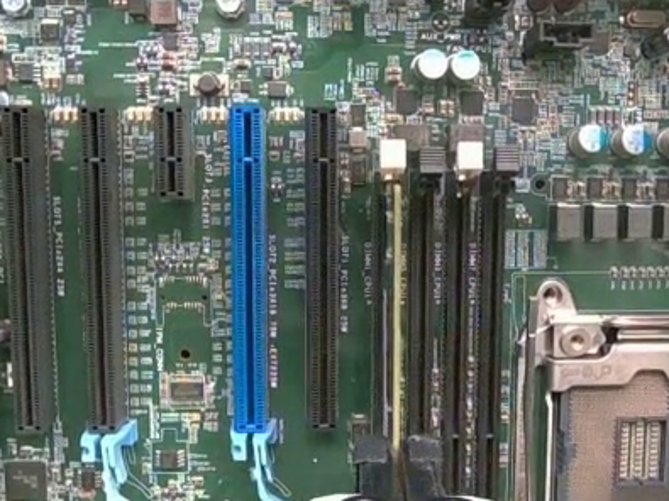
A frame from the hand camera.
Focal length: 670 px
* **3D distance between the point at (580,219) and the square silver-framed processor socket at (641,425):** 6.5 cm
* **the square silver-framed processor socket at (641,425) depth estimate:** 19.6 cm
* **dist the green motherboard at (200,332) to the point at (378,51):** 9.5 cm
